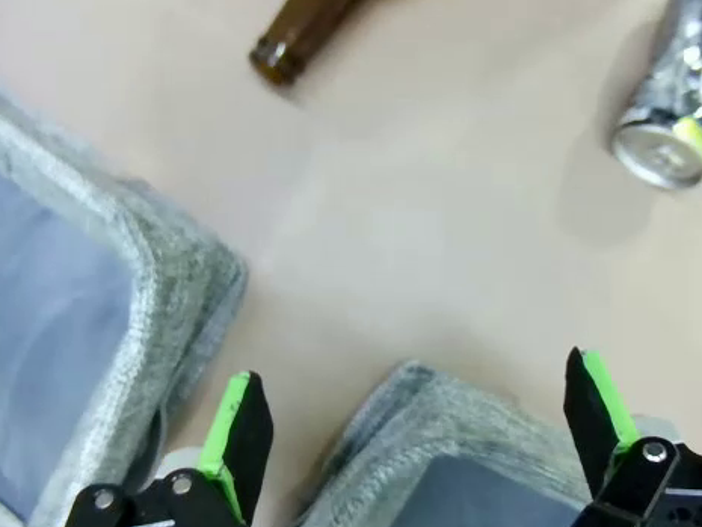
Okay, how far behind the dark can at pixel <681, 85> does pixel <686, 307> sit, in centimeters? Digits only. 3.8
Determine the distance from pixel <634, 17> to the dark can at pixel <681, 85>. (in centimeters) Digits only. 7.9
what is distance of pixel <169, 382> to the camera
(in centimeters) Digits only. 20.8
What distance separates pixel <169, 382> from pixel <477, 184>, in centimeters? Digits only. 17.0
Distance of pixel <634, 17> from the lens, in centimeters? Digits only. 27.6
How long would a straight line from pixel <95, 145> to pixel <47, 399> be, in centimeters? Digits only. 13.2
